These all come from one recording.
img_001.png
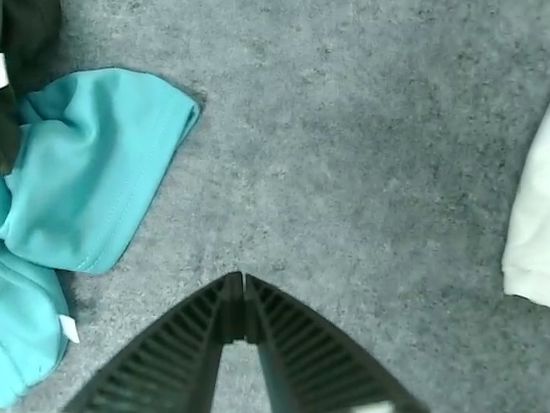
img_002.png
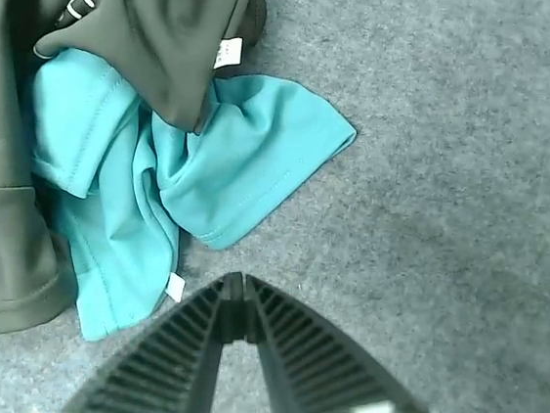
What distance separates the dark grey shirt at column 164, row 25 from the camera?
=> 205 millimetres
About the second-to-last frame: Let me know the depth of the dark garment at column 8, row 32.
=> 205 millimetres
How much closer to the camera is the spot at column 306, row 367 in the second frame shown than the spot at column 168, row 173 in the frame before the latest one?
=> 144 millimetres
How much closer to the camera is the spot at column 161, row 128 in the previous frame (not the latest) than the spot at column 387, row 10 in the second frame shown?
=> 46 millimetres
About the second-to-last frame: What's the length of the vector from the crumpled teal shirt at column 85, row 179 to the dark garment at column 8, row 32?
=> 75 millimetres
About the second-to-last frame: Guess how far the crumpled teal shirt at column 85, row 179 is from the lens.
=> 219 millimetres
